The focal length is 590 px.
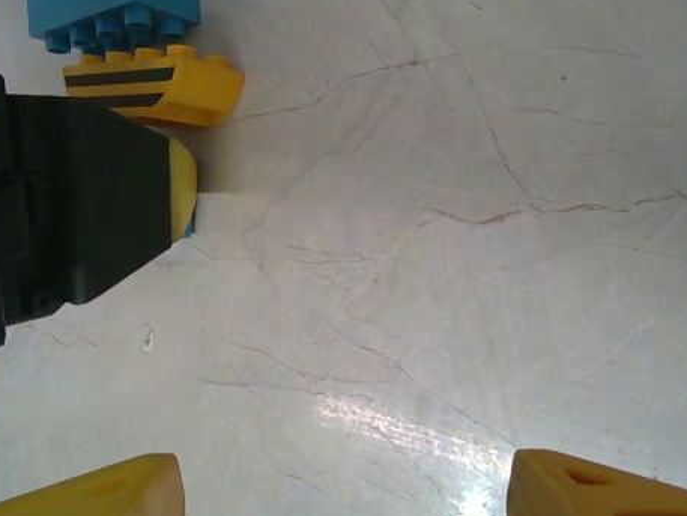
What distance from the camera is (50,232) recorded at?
0.17 metres

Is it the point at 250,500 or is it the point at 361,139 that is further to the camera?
the point at 250,500

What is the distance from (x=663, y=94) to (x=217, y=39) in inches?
6.00

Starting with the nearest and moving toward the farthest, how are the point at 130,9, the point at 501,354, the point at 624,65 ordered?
the point at 624,65 < the point at 501,354 < the point at 130,9

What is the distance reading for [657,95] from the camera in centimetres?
14.8

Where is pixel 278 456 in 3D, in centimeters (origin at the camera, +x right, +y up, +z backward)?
(-2.4, -7.4, -21.9)

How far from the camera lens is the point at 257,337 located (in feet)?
0.72

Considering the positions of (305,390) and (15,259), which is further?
(305,390)

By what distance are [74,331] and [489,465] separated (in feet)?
0.67

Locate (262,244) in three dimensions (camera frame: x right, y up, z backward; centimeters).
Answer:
(-3.0, 0.5, -21.6)

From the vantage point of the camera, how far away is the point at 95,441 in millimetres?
278

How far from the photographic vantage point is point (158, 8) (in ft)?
0.68

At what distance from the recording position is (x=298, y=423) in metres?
0.21

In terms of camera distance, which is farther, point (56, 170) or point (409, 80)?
point (409, 80)

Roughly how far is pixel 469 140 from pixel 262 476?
0.14 meters

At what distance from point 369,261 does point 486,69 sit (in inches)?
2.68

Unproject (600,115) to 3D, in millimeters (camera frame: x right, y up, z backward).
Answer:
(67, 37, -155)

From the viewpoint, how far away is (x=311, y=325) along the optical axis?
0.680 feet

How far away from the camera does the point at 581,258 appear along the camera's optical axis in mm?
160

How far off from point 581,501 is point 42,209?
149 mm

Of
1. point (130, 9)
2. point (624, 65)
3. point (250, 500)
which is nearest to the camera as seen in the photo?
point (624, 65)

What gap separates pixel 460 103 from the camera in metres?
0.17

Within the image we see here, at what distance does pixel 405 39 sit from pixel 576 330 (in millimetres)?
100
